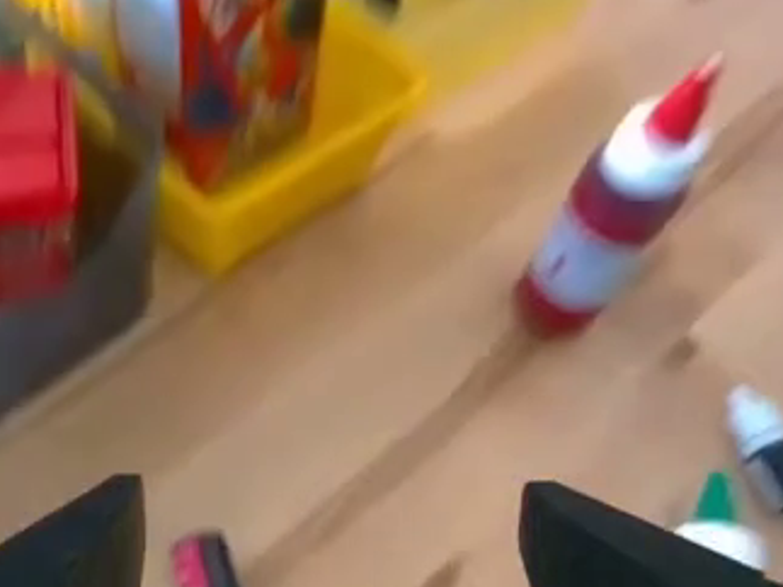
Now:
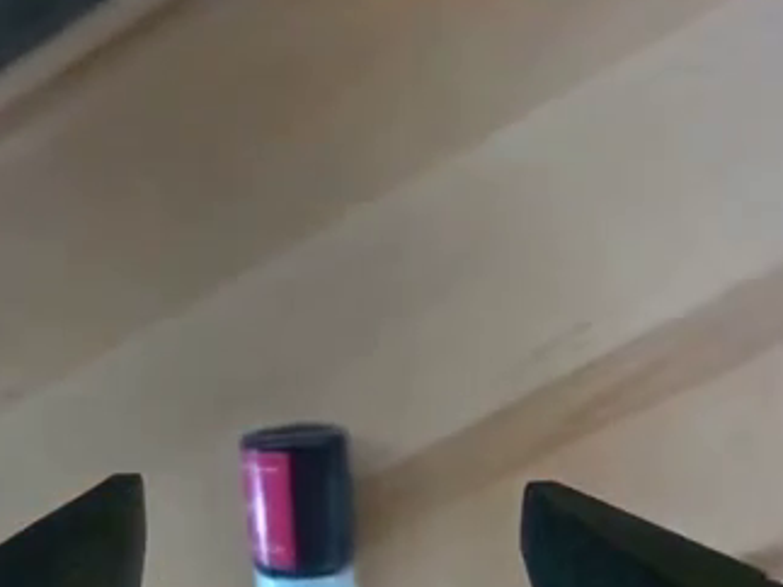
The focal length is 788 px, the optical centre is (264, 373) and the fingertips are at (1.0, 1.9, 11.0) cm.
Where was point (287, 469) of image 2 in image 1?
[201, 548]
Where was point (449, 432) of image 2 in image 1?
[276, 539]
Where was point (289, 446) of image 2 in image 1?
[199, 539]
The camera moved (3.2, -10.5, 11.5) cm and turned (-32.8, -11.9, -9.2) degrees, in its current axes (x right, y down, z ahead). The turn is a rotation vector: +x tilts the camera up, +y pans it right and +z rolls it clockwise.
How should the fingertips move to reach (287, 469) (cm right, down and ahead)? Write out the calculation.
In image 1: (201, 548)
Lens distortion: small
Without the rotation = (201, 548) rotated by (32.8, 11.9, 9.2) degrees = (380, 83)
Disparity in y = 83 - 469 = -386 px
Pixels from centre = 83 - 373 = -290 px
Depth = (focal length × move down - pixels from centre × move ahead) / disparity = (788 × (-10.5) - (-290) × 11.5) / (-386) = (-8274 - (-3335)) / (-386) = -4939 / (-386) = 12.8 cm
Right of the camera = (x - centre x) × depth / focal length = (287 - 264) × 12.8 / 788 = 0.4 cm
Down from the camera = (y - centre y) × depth / focal length = (469 - 373) × 12.8 / 788 = 1.6 cm
Offset = (right, down, depth) - fingertips = (0.4, 1.6, 12.8) - (1.0, 1.9, 11.0) = (-0.6, -0.3, 1.8) cm
Between the fingers? no
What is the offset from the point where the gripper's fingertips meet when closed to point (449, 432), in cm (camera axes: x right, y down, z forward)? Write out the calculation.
In image 1: (276, 539)
Lens distortion: small
Without the rotation = (276, 539) rotated by (32.8, 11.9, 9.2) degrees = (461, 85)
Disparity in y = 85 - 432 = -347 px
Pixels from centre = 85 - 373 = -288 px
Depth = (focal length × move down - pixels from centre × move ahead) / disparity = (788 × (-10.5) - (-288) × 11.5) / (-347) = (-8274 - (-3312)) / (-347) = -4962 / (-347) = 14.3 cm
Right of the camera = (x - centre x) × depth / focal length = (449 - 264) × 14.3 / 788 = 3.4 cm
Down from the camera = (y - centre y) × depth / focal length = (432 - 373) × 14.3 / 788 = 1.1 cm
Offset = (right, down, depth) - fingertips = (3.4, 1.1, 14.3) - (1.0, 1.9, 11.0) = (2.4, -0.8, 3.3) cm
Between the fingers? no
